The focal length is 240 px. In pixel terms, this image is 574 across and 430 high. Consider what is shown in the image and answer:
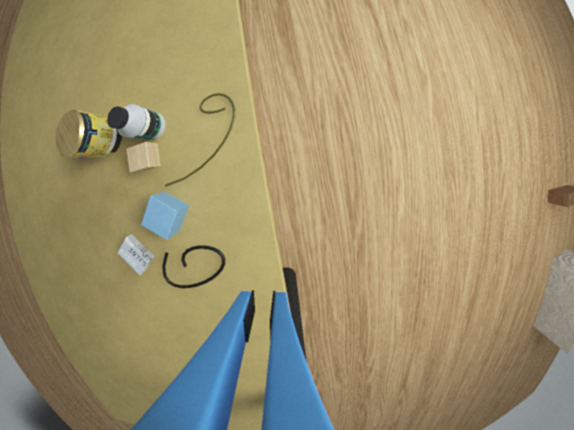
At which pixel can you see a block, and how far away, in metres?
(165,215), 0.323 metres

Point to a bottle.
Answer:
(136, 122)

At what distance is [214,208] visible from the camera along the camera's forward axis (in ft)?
1.227

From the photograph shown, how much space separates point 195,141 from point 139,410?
873 millimetres

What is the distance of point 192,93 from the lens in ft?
1.096

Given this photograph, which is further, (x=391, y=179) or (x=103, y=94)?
(x=391, y=179)

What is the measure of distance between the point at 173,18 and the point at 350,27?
3.046 feet

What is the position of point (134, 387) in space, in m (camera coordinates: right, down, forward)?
(-0.449, 0.508, 0.475)

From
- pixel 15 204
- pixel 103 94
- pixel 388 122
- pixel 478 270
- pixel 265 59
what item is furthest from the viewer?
pixel 478 270

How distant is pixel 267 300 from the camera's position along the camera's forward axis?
410mm

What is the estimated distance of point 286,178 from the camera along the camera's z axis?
39.93 inches

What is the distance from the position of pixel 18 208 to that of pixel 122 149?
459mm

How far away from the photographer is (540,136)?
967 mm

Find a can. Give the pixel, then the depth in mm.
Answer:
(86, 135), 248 mm

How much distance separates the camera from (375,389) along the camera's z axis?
4.348 ft

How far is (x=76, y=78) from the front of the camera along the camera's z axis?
308mm

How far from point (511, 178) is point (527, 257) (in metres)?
0.715

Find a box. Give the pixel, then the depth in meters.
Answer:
[135,254], 0.366 meters

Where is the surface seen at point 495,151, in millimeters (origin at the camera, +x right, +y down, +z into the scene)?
(1219, -374, 995)

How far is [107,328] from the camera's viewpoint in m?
0.428

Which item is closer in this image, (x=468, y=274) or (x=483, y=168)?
(x=483, y=168)
